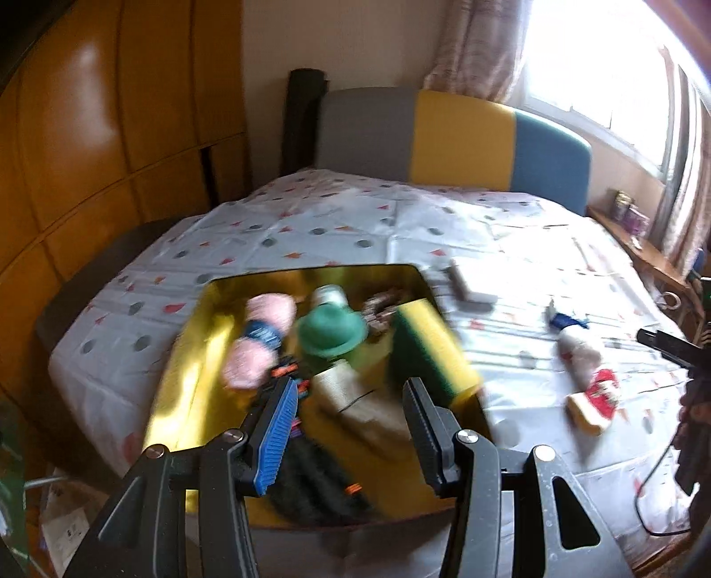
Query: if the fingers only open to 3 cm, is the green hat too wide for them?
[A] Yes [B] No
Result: A
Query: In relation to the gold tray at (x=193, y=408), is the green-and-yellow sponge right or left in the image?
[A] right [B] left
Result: A
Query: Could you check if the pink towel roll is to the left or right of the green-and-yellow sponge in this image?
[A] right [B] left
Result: B
